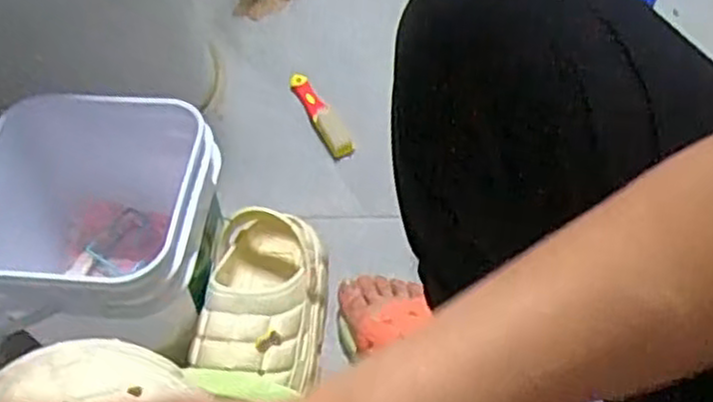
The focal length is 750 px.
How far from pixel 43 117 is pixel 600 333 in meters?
0.606

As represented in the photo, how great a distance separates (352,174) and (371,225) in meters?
0.073

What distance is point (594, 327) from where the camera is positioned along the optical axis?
28.2cm

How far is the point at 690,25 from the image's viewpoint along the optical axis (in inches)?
43.81

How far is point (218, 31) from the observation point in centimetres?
102.3

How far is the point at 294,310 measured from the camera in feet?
2.372

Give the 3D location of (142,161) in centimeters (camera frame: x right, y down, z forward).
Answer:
(-21.8, -4.0, 76.3)

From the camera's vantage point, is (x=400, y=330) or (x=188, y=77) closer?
(x=400, y=330)

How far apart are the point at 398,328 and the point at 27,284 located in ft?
1.088

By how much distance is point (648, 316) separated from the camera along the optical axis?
0.921 feet

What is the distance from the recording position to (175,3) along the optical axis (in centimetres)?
92.0

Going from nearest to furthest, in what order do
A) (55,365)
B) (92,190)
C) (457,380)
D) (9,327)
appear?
(457,380), (55,365), (9,327), (92,190)

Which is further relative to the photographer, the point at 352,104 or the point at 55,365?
the point at 352,104

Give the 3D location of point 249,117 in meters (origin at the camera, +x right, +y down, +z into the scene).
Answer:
(-0.141, -0.110, 0.985)

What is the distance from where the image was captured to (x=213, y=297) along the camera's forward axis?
69.9 centimetres

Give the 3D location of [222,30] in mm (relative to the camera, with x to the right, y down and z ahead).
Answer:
(-184, -234, 1030)

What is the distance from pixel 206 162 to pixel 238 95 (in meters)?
0.329

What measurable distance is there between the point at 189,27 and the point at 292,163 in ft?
0.735

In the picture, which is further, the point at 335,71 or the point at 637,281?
the point at 335,71

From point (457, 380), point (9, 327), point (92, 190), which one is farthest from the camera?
point (92, 190)

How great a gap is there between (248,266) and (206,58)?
1.107ft

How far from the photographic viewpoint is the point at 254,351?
68.2cm

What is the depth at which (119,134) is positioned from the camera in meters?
0.739
